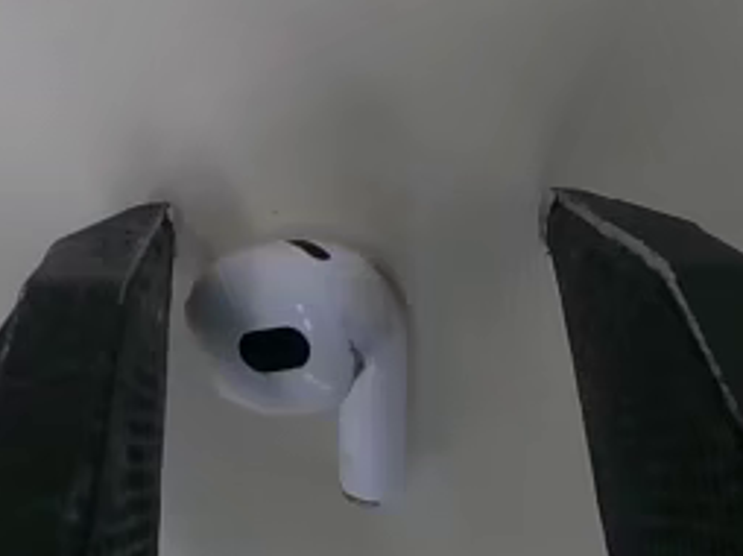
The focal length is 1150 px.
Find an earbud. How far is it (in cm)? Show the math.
Pixel: (296, 320)
Edges: (216, 262), (404, 416)
Size in pixels = sqrt((404 - 216)^2 + (416 - 262)^2) = 243 px
Real size ≈ 2.2 cm
Depth = focal length * real size / size in pixels = 1150 * 2.2 / 243 = 10.4 cm
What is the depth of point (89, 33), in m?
0.097
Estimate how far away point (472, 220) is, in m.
0.103
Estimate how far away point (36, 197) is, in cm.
10.2
